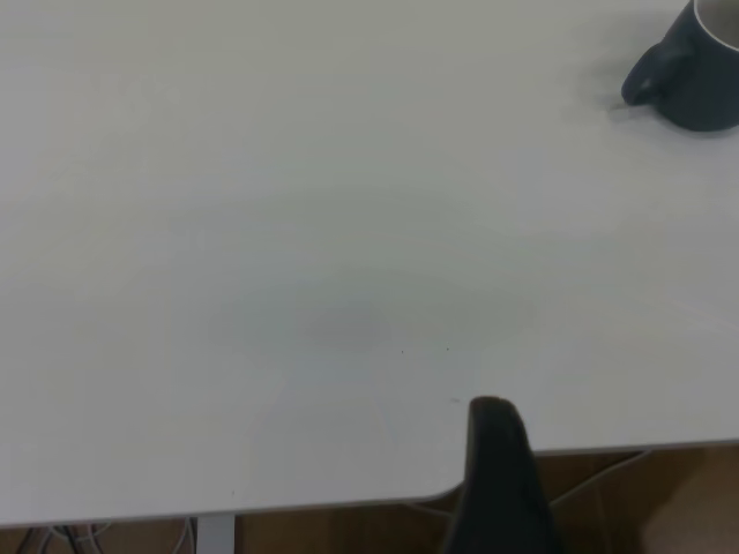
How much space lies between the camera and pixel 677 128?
1.870 ft

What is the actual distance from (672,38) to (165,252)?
399 mm

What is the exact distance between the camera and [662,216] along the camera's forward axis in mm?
535

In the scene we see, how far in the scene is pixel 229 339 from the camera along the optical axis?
0.49 m

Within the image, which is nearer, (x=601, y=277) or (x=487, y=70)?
(x=601, y=277)

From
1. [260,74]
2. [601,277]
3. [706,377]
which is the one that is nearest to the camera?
[706,377]

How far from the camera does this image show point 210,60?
597 mm

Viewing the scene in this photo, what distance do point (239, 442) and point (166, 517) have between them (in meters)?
0.06

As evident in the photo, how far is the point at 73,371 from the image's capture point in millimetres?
482

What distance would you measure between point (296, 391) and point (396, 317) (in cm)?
8.7

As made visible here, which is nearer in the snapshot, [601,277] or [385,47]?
[601,277]

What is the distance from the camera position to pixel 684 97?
54.0 centimetres

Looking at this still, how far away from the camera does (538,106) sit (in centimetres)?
57.9

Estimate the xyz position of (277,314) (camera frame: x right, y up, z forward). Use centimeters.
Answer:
(-7.1, -2.1, 50.0)

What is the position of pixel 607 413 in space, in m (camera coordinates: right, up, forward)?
(0.152, -0.085, 0.470)

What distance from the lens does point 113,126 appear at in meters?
0.57

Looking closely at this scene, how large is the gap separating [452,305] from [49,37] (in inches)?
16.29

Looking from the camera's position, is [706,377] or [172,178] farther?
[172,178]

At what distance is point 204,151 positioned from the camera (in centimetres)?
55.8

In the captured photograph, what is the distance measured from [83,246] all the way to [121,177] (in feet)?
0.21

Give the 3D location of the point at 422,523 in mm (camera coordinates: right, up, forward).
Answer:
(82, -436, 1299)

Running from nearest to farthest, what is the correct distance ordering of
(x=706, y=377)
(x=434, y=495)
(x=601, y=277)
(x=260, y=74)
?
1. (x=434, y=495)
2. (x=706, y=377)
3. (x=601, y=277)
4. (x=260, y=74)

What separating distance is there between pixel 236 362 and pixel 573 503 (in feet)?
3.31
